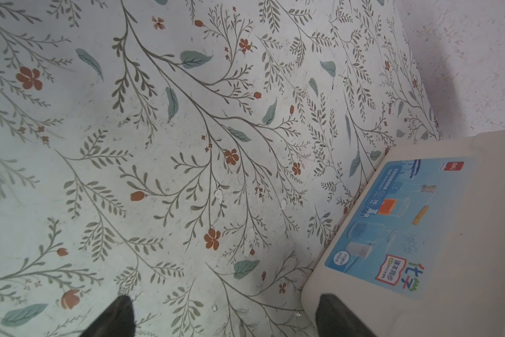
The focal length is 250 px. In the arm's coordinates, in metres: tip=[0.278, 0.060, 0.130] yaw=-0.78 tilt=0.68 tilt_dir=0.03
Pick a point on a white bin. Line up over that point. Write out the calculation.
White bin: pixel (483, 327)
Where the gripper would land: (149, 235)
Error right in the picture ≈ 0.191 m
Error up in the picture ≈ -0.051 m
Picture right, in the arm's axes = (cos(yaw), sin(yaw)) = (cos(-0.78), sin(-0.78)) = (0.711, -0.703)
Picture up, in the arm's axes = (-sin(yaw), cos(yaw)) = (0.703, 0.711)
Move = error right × picture right + error up × picture up = 0.191 × (0.711, -0.703) + (-0.051) × (0.703, 0.711) = (0.100, -0.171) m
Target = tip + move = (0.278, 0.060) + (0.100, -0.171) = (0.378, -0.111) m
Length of the move = √(0.100² + (-0.171)²) = 0.198 m
Lined up before the move (within 0.02 m)? 0.198 ≥ 0.02, so no
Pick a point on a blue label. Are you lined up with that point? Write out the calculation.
Blue label: pixel (386, 250)
Where the gripper would land: (149, 235)
Error right in the picture ≈ 0.220 m
Error up in the picture ≈ -0.027 m
Picture right, in the arm's axes = (cos(yaw), sin(yaw)) = (cos(-0.78), sin(-0.78)) = (0.711, -0.703)
Picture up, in the arm's axes = (-sin(yaw), cos(yaw)) = (0.703, 0.711)
Move = error right × picture right + error up × picture up = 0.220 × (0.711, -0.703) + (-0.027) × (0.703, 0.711) = (0.137, -0.174) m
Target = tip + move = (0.278, 0.060) + (0.137, -0.174) = (0.415, -0.114) m
Length of the move = √(0.137² + (-0.174)²) = 0.221 m
Lined up (within 0.02 m)? 0.221 ≥ 0.02, so no
